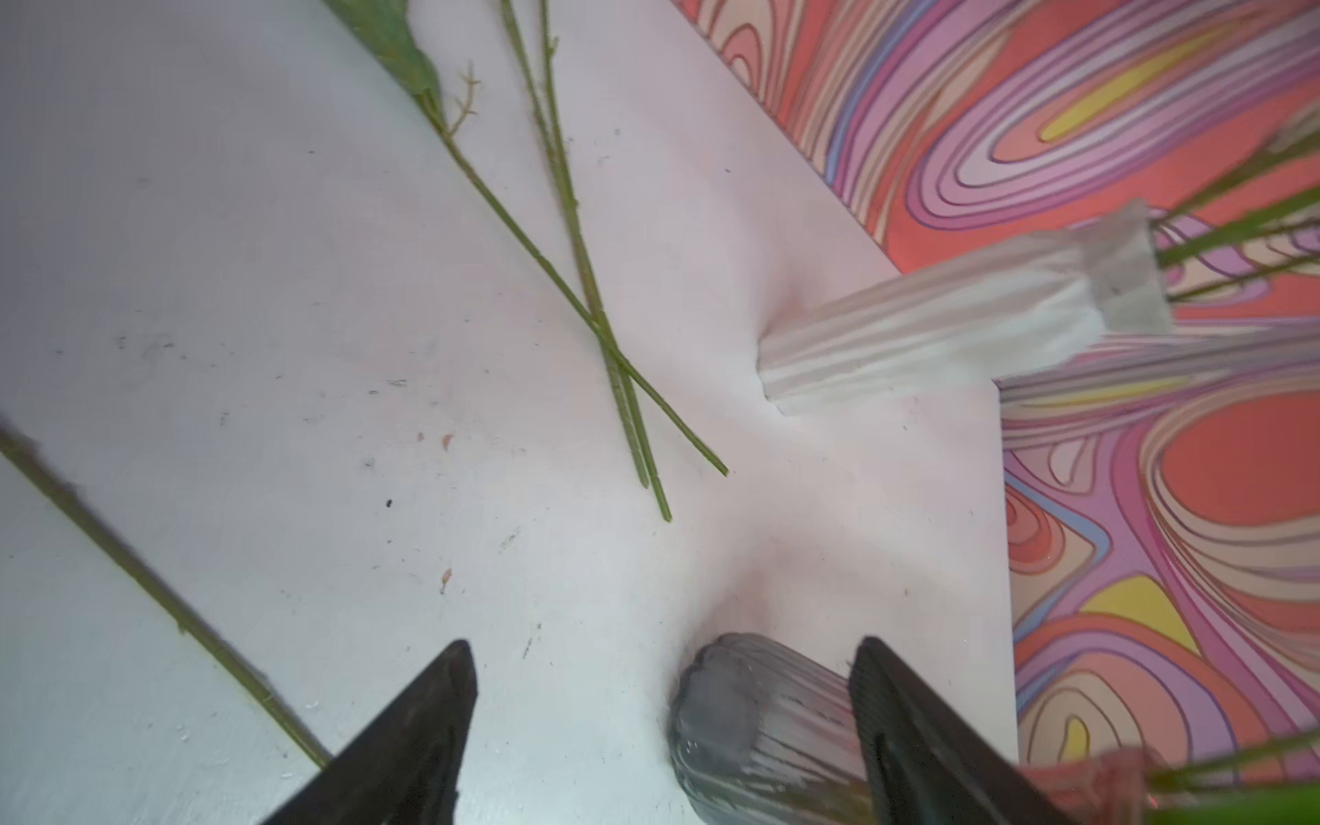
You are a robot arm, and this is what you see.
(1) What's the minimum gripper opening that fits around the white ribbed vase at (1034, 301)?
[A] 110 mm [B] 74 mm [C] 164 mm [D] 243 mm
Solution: B
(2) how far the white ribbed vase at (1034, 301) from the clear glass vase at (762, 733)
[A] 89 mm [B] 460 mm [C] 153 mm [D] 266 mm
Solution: D
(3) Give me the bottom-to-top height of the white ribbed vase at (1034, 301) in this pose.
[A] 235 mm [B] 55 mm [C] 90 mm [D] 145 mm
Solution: A
